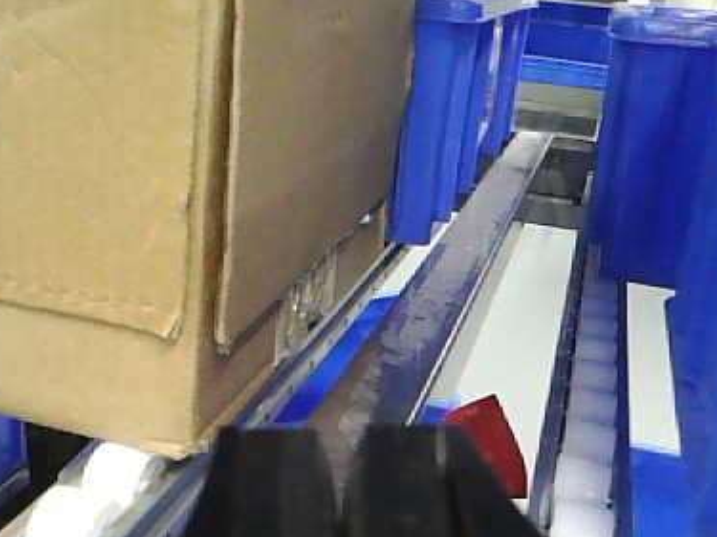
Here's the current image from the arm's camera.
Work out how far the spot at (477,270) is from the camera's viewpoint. Approximately 55.4 cm.
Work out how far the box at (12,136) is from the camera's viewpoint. Approximately 32.8 cm.
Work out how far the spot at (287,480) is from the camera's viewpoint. Approximately 10.2 cm.
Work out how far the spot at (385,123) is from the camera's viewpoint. Approximately 56.2 cm.
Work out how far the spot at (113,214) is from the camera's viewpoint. Approximately 33.0 cm.
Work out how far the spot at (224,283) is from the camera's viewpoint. Approximately 34.4 cm.
